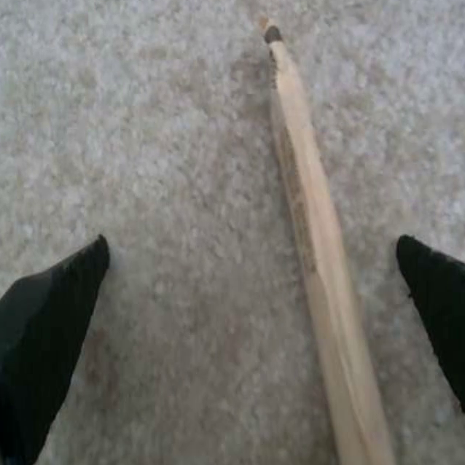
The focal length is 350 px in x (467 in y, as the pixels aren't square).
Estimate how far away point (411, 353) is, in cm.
9.9
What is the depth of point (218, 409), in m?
0.09
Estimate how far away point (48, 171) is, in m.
0.12
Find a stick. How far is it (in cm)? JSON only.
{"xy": [364, 449], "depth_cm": 8.8}
